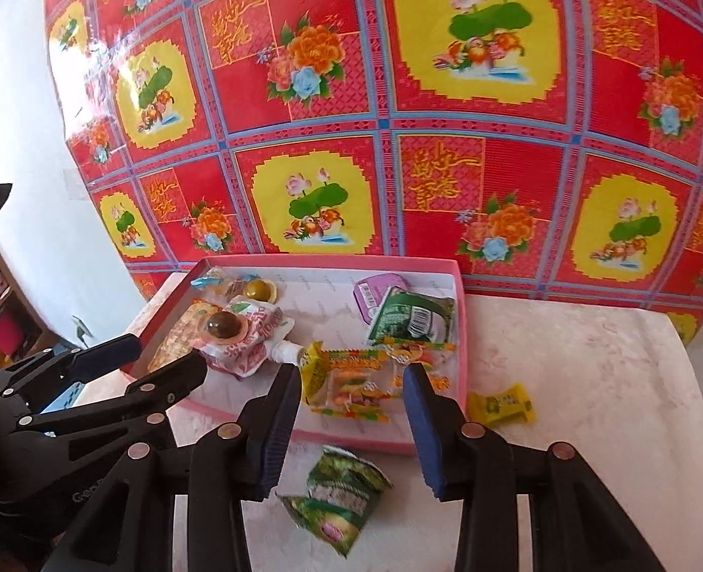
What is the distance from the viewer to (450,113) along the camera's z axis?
19.1 cm

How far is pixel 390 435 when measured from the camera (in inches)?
7.44

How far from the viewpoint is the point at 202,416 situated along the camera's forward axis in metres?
0.213

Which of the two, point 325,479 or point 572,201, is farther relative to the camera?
point 572,201

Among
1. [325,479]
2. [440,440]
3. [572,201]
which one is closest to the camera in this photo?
[440,440]

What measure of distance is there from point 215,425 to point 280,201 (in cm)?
20.2

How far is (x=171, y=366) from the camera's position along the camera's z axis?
132 millimetres

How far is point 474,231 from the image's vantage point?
24.7 cm

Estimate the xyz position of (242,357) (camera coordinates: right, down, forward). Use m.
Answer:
(-0.083, 0.054, 0.222)

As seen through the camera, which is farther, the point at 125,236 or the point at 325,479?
the point at 125,236

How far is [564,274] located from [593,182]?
9.5 centimetres

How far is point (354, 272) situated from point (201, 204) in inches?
7.05

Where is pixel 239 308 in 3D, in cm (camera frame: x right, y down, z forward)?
(-9.7, 2.0, 25.8)

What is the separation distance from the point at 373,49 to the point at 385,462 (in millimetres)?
277

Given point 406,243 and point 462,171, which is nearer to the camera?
point 462,171

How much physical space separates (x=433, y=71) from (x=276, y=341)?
232 millimetres

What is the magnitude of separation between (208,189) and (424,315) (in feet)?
0.791

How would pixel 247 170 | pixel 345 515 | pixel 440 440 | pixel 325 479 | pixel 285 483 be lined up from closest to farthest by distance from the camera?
1. pixel 440 440
2. pixel 345 515
3. pixel 325 479
4. pixel 285 483
5. pixel 247 170

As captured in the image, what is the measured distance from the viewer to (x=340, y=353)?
226 mm

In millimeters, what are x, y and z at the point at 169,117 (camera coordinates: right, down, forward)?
(-178, -165, 234)

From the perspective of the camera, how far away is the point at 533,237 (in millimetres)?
233

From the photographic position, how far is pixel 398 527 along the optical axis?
0.141 metres

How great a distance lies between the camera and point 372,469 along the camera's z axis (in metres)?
0.153
